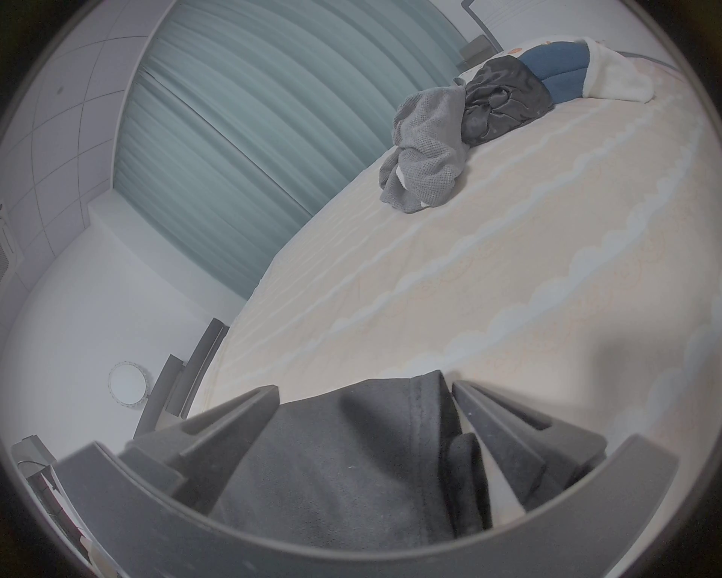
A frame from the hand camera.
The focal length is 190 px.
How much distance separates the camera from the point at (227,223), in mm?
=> roughly 1634 millimeters
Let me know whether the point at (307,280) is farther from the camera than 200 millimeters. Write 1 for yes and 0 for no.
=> 1
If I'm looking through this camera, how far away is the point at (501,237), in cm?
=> roughly 12.3 centimeters
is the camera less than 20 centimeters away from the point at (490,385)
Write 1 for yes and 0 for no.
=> 1
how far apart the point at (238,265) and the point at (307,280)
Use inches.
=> roughly 81.2 inches
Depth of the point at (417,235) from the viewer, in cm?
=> roughly 20.6 centimeters
